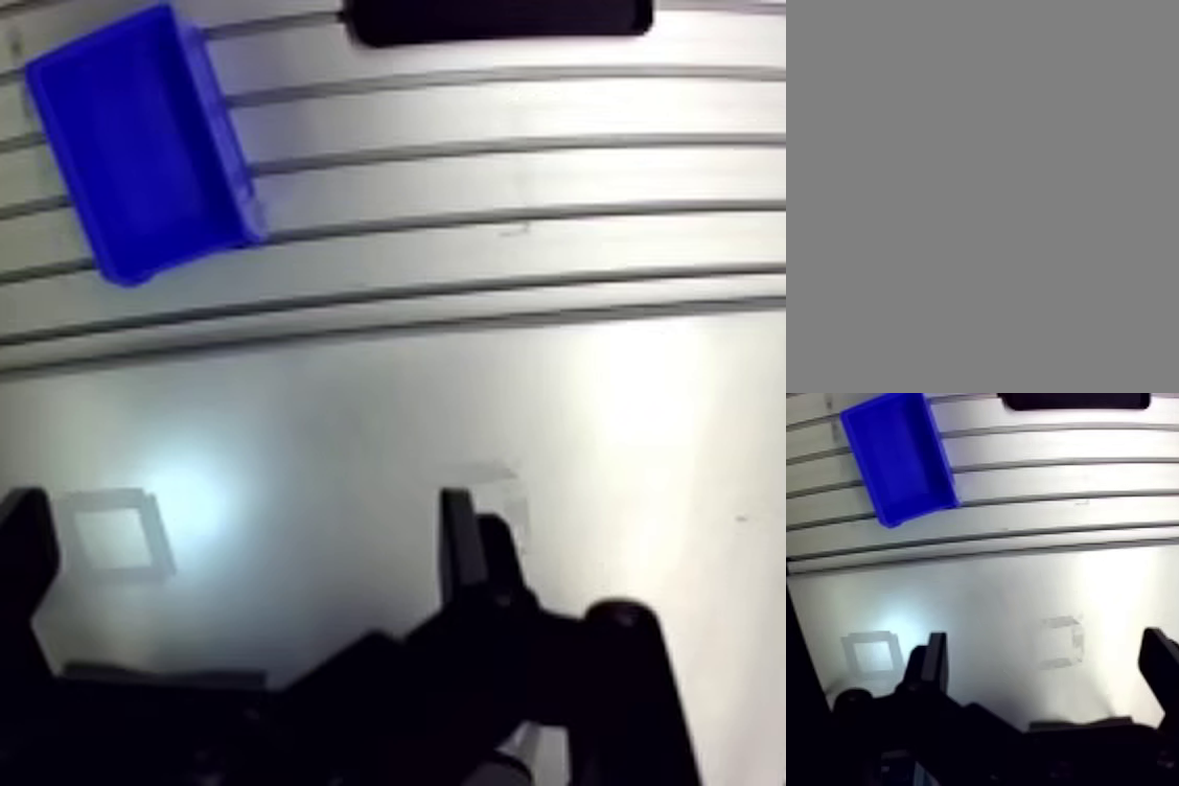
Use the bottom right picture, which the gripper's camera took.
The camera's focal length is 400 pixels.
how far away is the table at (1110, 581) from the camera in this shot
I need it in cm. 59.7 centimetres.
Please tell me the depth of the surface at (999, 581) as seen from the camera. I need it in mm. 591 millimetres.
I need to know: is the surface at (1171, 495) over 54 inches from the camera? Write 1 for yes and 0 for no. 0
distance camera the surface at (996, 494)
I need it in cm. 54.9 centimetres.
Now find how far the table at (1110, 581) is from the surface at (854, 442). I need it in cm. 41.6 centimetres.
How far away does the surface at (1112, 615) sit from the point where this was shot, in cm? 62.2 centimetres.
